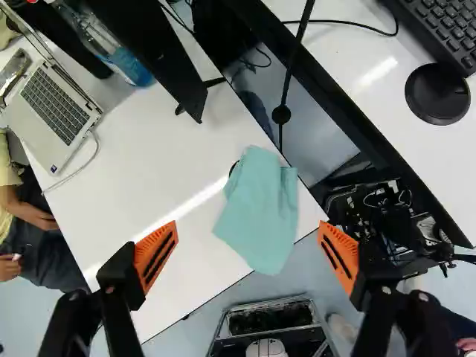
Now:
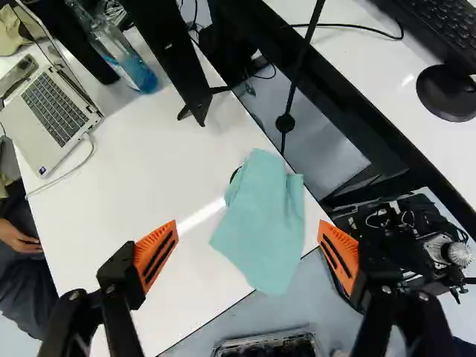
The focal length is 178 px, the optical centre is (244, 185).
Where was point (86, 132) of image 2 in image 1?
[89, 129]
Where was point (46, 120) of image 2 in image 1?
[49, 118]
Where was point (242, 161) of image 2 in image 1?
[239, 155]
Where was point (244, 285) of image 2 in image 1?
[244, 266]
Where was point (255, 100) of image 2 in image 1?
[253, 78]
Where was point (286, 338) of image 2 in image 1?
[287, 304]
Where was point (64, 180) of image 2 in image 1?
[75, 177]
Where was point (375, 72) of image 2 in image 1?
[365, 74]
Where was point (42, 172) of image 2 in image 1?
[53, 171]
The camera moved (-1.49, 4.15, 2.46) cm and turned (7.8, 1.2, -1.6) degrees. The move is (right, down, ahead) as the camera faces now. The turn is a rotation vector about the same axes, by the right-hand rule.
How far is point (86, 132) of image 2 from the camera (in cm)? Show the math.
Same point in image 1: (89, 129)
Lens distortion: small
With the camera's turn undone = (89, 129) rotated by (-7.8, -1.2, 1.6) degrees = (89, 150)
Parallax in y = 150 - 132 = 18 px
Pixels from centre = 150 - 185 = -35 px
Depth = (focal length * move down - pixels from centre * move ahead) / parallax = (178 * 4.15 - (-35) * 2.46) / 18 = (738.7 - (-86.1)) / 18 = 824.8 / 18 = 45.8 cm
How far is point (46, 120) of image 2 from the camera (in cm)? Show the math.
Same point in image 1: (49, 118)
Lens distortion: too large to triangulate
Depth by eye: about 47.2 cm
